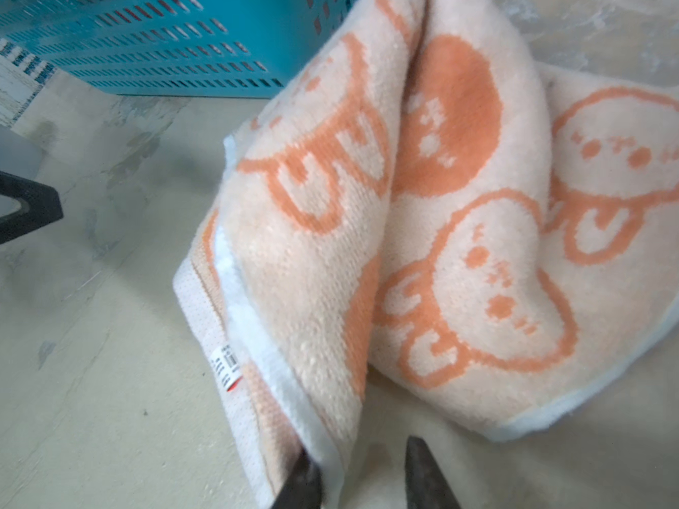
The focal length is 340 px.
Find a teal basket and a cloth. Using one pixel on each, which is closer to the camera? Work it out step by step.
Teal basket: pixel (144, 30), depth ≈ 18.6 cm
Cloth: pixel (476, 216), depth ≈ 10.5 cm
Comparison: 10.5 < 18.6
Answer: cloth
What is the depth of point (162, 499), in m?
0.151
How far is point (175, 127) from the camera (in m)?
0.268
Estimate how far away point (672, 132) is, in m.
0.111
